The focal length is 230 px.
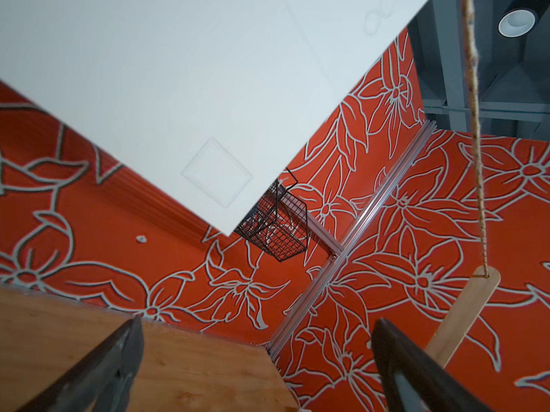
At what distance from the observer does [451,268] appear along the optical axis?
659mm

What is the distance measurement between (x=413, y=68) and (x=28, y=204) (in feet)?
3.179

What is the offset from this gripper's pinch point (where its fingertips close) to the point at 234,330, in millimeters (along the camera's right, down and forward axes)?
(-116, 299, 594)

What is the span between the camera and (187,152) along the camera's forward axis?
81 millimetres

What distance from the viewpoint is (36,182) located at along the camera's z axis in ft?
1.067

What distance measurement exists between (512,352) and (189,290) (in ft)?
2.332

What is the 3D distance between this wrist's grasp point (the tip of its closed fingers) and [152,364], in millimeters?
428

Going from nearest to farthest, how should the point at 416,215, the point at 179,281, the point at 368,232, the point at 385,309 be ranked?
1. the point at 179,281
2. the point at 385,309
3. the point at 416,215
4. the point at 368,232

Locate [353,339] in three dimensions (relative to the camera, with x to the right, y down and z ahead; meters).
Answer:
(0.227, 0.366, 0.709)

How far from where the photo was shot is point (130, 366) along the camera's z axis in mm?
85

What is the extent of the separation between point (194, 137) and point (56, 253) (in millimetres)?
461

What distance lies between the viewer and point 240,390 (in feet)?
1.692

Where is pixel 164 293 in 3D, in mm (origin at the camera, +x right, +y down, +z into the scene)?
(-253, 186, 514)

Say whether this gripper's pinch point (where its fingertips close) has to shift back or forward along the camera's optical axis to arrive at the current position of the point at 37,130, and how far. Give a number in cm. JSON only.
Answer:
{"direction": "forward", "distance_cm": 21.2}

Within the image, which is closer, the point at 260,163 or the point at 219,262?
the point at 260,163

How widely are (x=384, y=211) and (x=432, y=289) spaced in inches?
10.55

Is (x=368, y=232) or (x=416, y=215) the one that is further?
(x=368, y=232)

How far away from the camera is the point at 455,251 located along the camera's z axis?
67.1 centimetres

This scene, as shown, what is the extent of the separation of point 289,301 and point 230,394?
0.356 m

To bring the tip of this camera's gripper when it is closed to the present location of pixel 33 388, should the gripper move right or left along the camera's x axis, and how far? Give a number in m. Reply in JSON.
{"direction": "left", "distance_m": 0.278}

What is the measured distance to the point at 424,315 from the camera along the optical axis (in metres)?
0.643

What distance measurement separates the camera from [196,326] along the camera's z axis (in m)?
0.599

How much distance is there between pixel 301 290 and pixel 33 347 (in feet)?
2.220

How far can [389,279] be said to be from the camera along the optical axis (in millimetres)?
730

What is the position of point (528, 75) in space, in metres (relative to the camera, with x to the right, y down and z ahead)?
(2.333, -1.142, 2.282)

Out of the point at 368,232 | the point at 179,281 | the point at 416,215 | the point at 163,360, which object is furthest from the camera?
the point at 368,232

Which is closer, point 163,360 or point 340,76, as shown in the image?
point 340,76
